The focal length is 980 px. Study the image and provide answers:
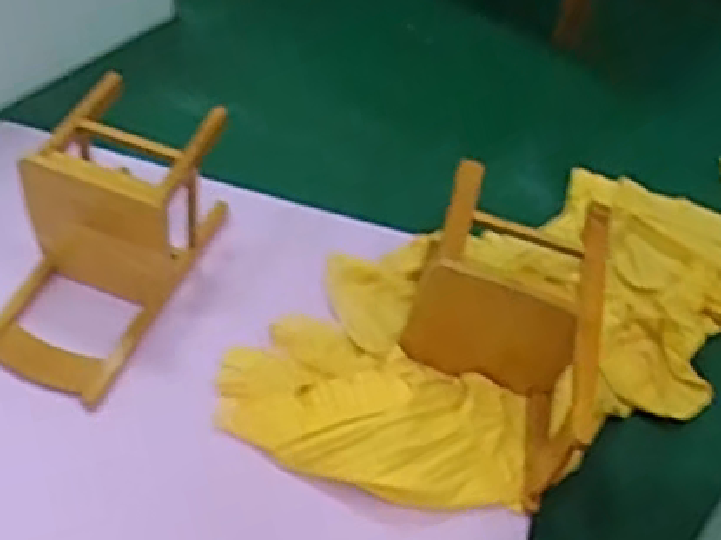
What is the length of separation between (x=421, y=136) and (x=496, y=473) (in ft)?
3.284

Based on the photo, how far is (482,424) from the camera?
166.5 centimetres

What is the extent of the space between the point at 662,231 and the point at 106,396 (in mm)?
1195

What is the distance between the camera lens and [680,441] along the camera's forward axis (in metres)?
1.780

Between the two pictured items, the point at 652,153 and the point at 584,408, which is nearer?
the point at 584,408

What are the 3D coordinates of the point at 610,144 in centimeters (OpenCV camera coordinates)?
(57.9, -29.0, 229.4)

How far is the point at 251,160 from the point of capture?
2.444 meters

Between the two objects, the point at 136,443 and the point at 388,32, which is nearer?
the point at 136,443

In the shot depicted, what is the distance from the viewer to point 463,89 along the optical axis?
2323mm

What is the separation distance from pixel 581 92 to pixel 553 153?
0.216m

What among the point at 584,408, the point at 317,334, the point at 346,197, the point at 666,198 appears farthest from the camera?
the point at 346,197

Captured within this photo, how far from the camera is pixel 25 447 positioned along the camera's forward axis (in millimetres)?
1569

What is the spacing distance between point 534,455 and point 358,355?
0.347 m

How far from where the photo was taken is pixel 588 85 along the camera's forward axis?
2415mm

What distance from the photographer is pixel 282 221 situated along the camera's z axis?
1946 millimetres

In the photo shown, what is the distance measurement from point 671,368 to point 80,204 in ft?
3.694

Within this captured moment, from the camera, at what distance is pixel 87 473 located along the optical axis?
1505 millimetres

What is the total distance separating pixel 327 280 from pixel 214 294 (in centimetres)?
22.5

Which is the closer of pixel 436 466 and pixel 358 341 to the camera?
pixel 436 466

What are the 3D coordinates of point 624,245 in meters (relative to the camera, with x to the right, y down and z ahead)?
(0.546, -0.050, 2.049)

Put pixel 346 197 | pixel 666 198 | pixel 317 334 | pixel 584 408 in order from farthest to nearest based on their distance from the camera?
pixel 346 197 > pixel 666 198 > pixel 317 334 > pixel 584 408

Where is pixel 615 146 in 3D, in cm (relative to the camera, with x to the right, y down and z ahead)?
(59.2, -28.6, 229.9)

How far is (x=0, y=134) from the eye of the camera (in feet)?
6.680
